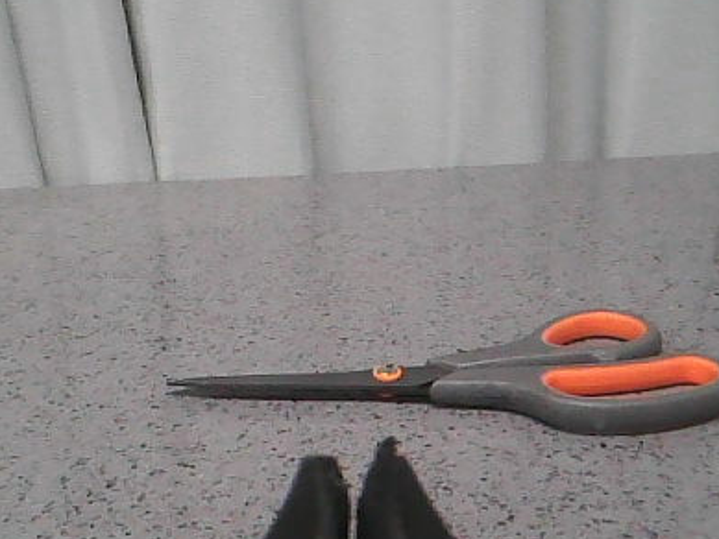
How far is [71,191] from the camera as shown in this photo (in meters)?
0.582

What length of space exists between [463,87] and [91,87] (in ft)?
0.774

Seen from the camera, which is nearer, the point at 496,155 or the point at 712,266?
the point at 712,266

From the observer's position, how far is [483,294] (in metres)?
0.415

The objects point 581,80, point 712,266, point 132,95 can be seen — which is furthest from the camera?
point 581,80

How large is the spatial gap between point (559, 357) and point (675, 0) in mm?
344

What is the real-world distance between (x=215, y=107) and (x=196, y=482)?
0.347 meters

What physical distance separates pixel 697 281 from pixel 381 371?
0.579 ft

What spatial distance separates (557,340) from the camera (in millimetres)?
358

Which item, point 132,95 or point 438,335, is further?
point 132,95

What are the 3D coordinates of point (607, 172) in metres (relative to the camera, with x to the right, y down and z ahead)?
(0.159, -0.062, 0.587)

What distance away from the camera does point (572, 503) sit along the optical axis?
271mm

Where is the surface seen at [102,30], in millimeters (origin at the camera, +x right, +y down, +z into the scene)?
(-157, -146, 557)

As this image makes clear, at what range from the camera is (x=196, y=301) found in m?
0.415

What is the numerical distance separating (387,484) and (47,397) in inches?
10.41

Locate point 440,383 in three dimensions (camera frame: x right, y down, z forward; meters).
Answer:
(0.029, 0.040, 0.321)

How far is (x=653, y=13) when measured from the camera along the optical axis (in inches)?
22.87

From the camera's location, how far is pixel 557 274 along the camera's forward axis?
436mm

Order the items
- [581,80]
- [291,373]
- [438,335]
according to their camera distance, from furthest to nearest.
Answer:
[581,80] > [438,335] > [291,373]

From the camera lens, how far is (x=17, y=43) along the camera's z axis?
1.874 ft

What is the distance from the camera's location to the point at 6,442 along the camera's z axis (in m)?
0.311

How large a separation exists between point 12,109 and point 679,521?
47.5cm

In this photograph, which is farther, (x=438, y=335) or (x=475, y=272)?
(x=475, y=272)
